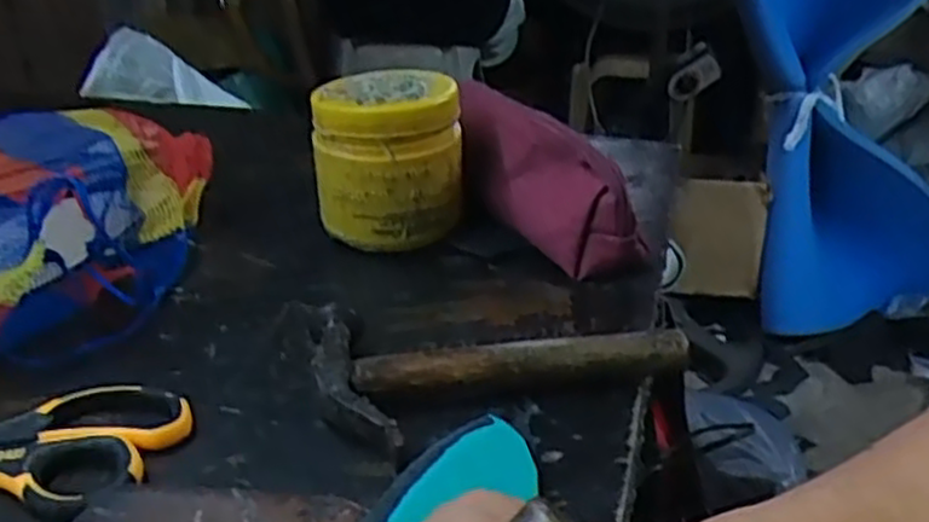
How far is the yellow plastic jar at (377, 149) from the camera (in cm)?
58.0
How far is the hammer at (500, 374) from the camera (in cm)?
43.6
